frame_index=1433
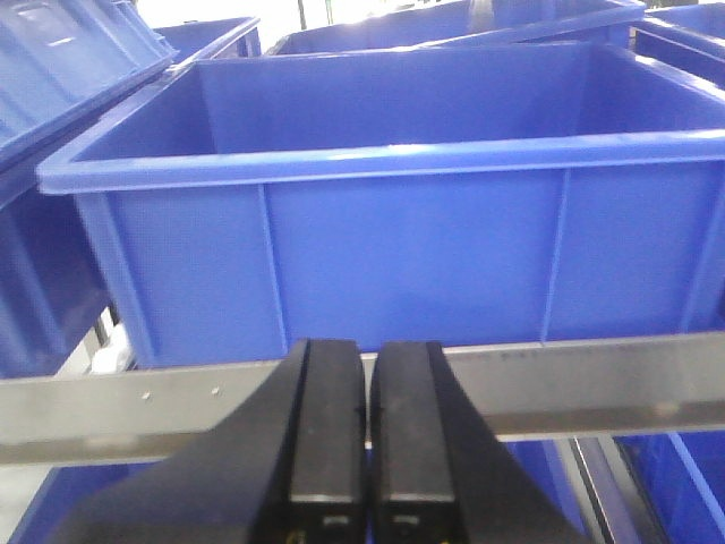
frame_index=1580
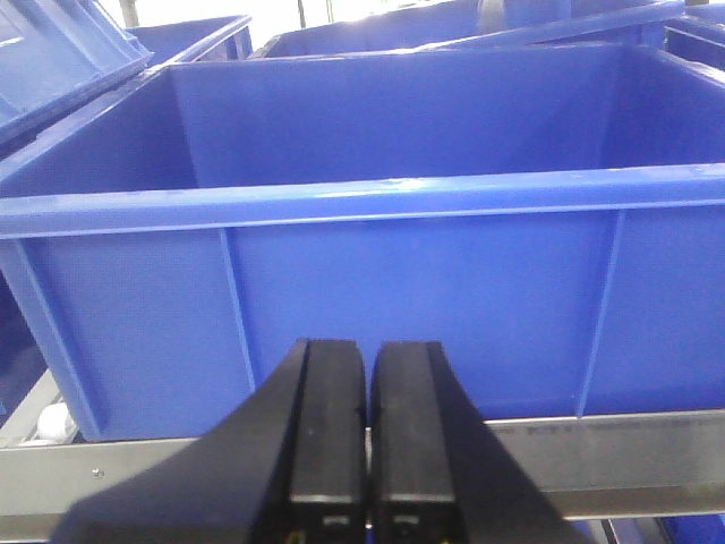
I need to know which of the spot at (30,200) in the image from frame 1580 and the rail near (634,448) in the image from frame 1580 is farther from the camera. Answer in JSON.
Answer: {"result": "rail near (634,448) in the image from frame 1580"}
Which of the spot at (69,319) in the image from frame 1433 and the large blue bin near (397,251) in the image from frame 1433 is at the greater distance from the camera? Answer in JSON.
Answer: {"result": "spot at (69,319) in the image from frame 1433"}
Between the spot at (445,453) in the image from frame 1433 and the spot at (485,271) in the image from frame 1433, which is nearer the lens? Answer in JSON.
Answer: {"result": "spot at (445,453) in the image from frame 1433"}
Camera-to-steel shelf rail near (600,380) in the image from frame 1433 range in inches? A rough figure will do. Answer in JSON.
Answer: {"result_in": 17}
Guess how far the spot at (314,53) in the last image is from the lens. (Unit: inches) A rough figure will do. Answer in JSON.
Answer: {"result_in": 35}
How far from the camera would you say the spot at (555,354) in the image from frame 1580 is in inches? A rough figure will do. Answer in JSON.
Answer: {"result_in": 13}
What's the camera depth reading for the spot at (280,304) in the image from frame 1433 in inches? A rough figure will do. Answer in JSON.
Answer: {"result_in": 15}
